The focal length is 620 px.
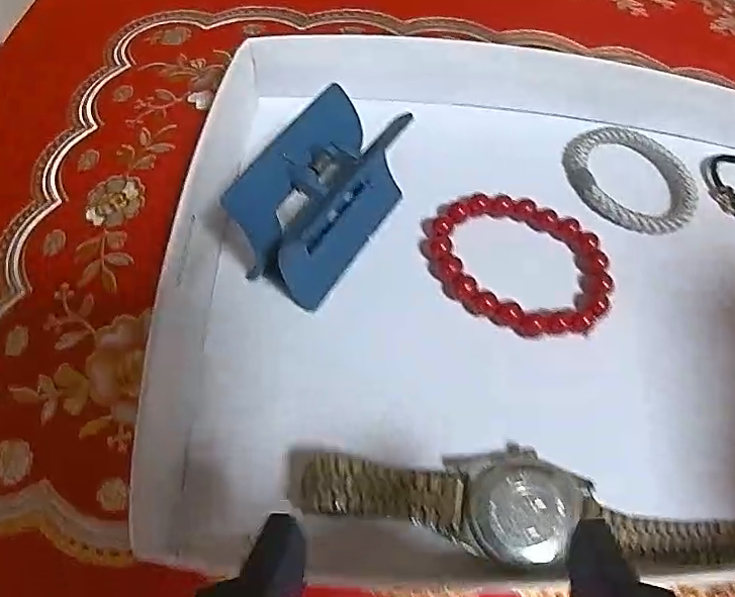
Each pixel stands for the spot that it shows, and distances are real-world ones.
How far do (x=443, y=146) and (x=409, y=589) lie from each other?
0.578 feet

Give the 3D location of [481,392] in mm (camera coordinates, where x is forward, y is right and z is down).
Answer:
(203, 38, 31)

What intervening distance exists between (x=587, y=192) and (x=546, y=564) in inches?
5.87

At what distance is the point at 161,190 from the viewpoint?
0.251 metres

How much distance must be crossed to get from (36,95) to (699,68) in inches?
14.38

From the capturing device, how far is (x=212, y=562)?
0.169 m

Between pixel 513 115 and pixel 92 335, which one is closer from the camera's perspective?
pixel 92 335

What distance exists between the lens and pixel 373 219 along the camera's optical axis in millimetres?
232

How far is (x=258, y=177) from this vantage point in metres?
0.193

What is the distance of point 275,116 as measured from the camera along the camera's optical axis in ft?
0.879

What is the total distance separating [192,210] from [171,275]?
0.029m

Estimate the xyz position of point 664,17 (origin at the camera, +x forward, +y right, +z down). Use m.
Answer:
(0.335, 0.180, -0.185)

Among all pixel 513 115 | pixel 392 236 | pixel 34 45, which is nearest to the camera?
pixel 392 236

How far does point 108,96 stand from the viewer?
283mm

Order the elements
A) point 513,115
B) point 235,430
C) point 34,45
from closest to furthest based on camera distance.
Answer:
point 235,430
point 513,115
point 34,45

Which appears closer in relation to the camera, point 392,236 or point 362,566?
point 362,566

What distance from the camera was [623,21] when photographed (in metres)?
0.327

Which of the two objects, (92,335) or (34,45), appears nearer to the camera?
(92,335)

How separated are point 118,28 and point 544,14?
240 millimetres

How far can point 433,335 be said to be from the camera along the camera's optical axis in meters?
0.214

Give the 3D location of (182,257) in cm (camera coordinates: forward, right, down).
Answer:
(20.0, -6.1, -1.5)

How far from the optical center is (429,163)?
254mm

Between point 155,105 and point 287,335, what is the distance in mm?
145
